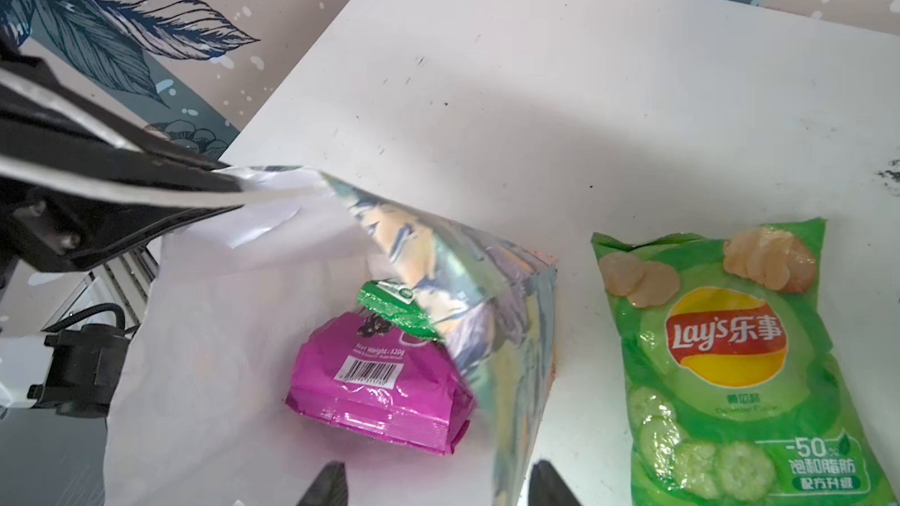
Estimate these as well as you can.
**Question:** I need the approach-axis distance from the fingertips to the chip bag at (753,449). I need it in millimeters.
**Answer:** About 122 millimeters.

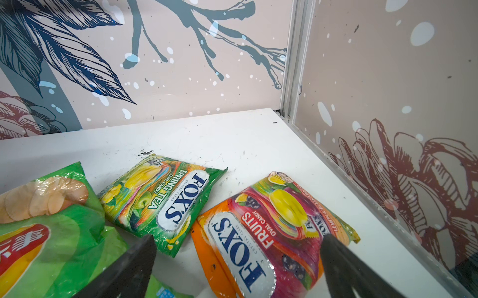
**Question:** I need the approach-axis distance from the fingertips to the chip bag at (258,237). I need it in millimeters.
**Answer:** About 56 millimeters.

